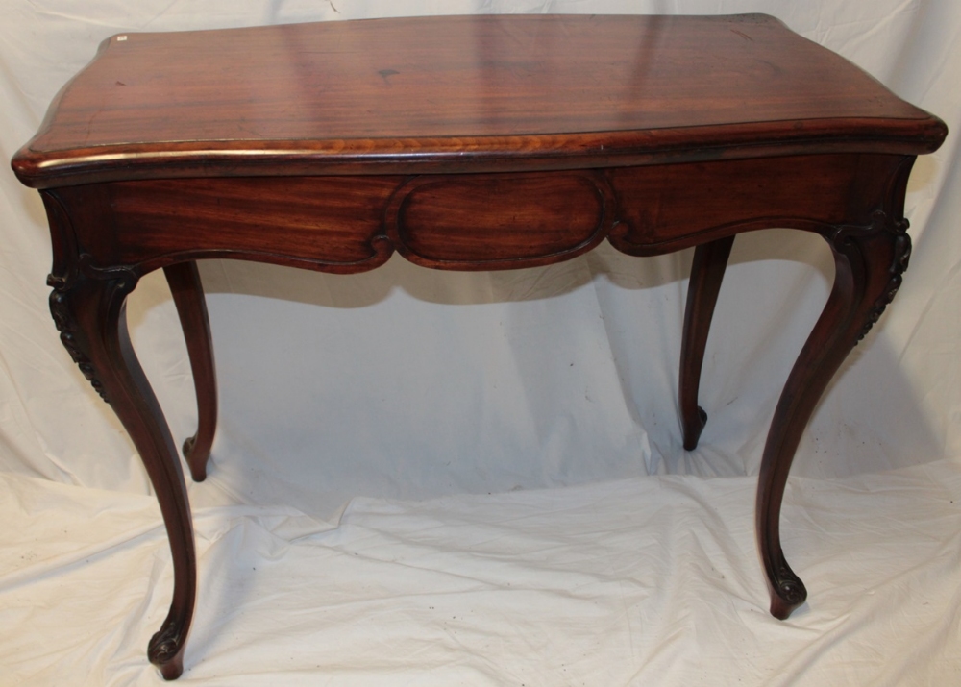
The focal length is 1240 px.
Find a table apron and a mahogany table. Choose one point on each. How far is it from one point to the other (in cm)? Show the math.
Table apron: at (467, 214), depth ≈ 126.9 cm
Mahogany table: at (463, 189), depth ≈ 125.5 cm
Difference across the image ≈ 2.4 cm
Depth difference = 126.9 - 125.5 = 1.4 cm
Distance = sqrt(difference across the image^2 + depth difference^2) = sqrt(2.4^2 + 1.4^2) = 2.8 cm
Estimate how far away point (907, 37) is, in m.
1.733
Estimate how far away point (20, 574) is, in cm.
168.6
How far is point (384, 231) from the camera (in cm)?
127.0
